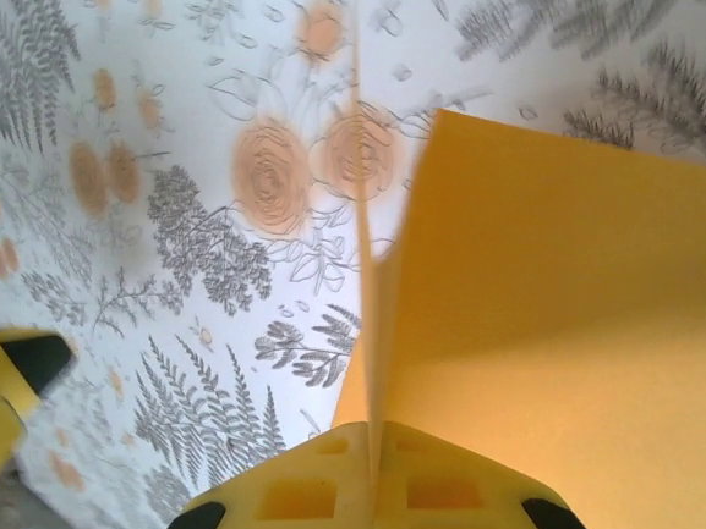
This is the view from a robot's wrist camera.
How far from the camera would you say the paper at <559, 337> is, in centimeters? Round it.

12 cm

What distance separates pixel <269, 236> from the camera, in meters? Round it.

0.18 m

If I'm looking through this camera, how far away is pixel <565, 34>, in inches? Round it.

4 in

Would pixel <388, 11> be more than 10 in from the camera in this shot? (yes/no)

No

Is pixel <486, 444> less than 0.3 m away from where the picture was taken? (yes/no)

Yes

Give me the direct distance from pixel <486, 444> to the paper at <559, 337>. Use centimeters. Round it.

4 cm

